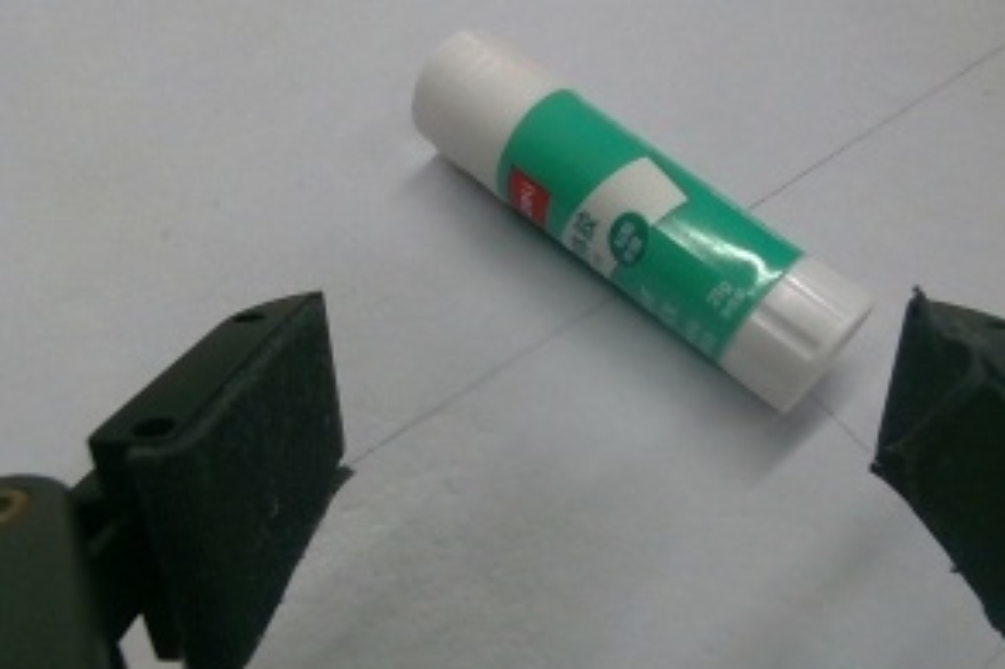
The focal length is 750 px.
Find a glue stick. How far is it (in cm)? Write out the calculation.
Location: (763, 307)
Opposite edges: (590, 264), (668, 160)
Span in pixels = sqrt((668 - 590)^2 + (264 - 160)^2) = 130 px
Actual span ≈ 2.3 cm
Depth = focal length * actual span / span in pixels = 750 * 2.3 / 130 = 13.3 cm
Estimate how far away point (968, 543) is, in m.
0.087
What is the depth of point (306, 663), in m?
0.119
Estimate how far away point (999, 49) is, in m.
0.185
